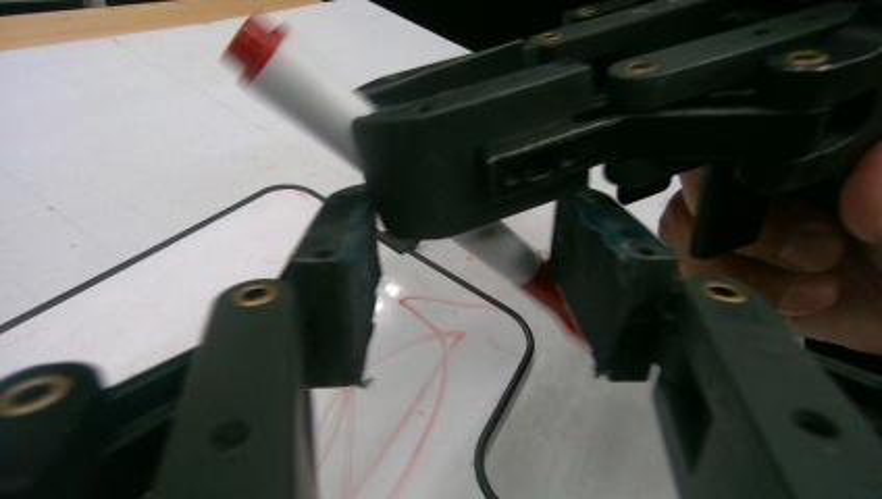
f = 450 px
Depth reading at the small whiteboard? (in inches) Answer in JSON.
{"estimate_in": 7.5}

